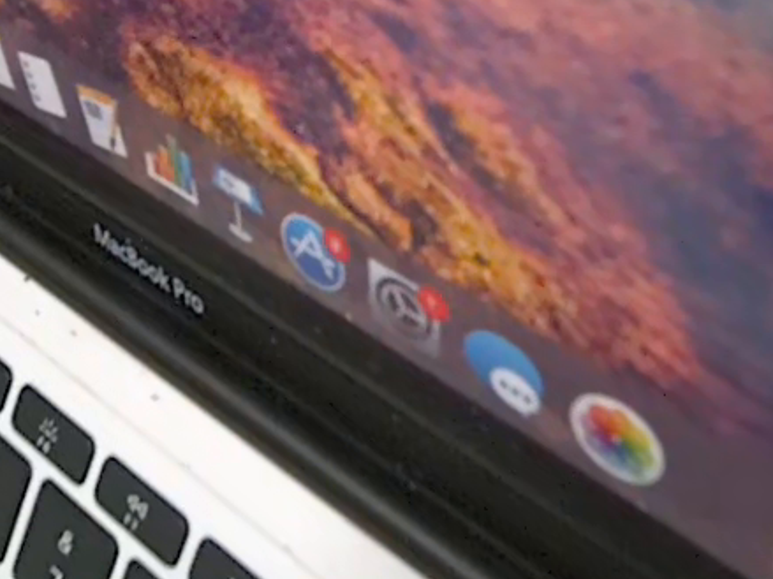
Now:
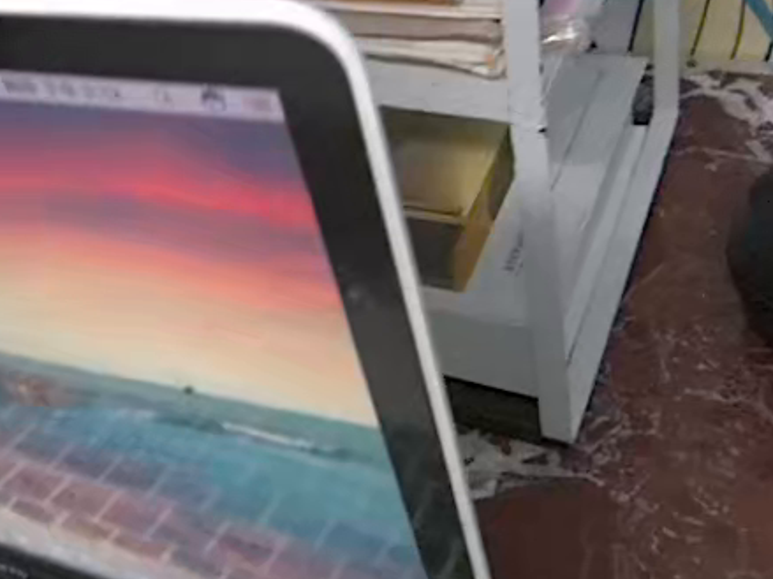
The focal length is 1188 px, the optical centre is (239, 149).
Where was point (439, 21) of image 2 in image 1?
out of view
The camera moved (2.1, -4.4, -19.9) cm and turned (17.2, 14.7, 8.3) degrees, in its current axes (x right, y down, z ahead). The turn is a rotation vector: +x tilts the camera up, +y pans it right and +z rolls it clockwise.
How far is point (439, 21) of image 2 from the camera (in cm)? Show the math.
Same point in image 1: out of view, so can't triangulate
Depth ≈ 38.0 cm
